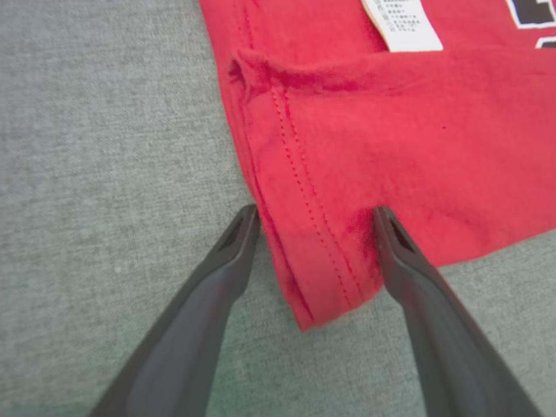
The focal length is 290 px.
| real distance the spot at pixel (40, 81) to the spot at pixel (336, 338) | 0.130 m |
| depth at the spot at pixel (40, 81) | 0.095 m |
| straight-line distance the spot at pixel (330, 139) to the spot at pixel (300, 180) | 0.019 m |
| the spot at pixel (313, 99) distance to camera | 0.101 m |
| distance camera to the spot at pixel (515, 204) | 0.104 m |
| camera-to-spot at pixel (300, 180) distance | 0.096 m |
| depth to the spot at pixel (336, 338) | 0.096 m |
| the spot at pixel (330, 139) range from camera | 0.099 m |
